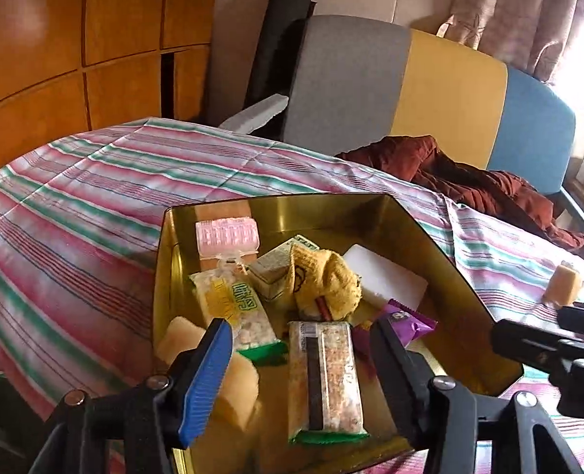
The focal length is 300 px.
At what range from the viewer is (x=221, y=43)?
119.0 cm

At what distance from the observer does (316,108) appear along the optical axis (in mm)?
1003

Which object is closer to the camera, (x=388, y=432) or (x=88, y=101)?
(x=388, y=432)

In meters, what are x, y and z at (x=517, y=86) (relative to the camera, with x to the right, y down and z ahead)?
(0.810, -0.555, 0.750)

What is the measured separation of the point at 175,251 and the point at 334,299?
19.1cm

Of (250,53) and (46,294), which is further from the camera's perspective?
(250,53)

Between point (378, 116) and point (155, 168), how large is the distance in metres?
0.777

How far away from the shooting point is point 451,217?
17.83 inches

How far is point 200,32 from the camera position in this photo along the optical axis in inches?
42.01

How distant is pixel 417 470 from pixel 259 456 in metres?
0.121

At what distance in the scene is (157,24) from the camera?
811mm

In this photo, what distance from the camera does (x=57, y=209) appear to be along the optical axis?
36.3 centimetres

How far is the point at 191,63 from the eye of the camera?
1.090 meters

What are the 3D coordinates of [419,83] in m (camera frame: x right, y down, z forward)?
(0.432, -0.532, 0.860)

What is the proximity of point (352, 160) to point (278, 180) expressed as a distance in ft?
0.801

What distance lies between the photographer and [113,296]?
0.867ft

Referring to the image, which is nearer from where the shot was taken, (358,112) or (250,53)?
(358,112)
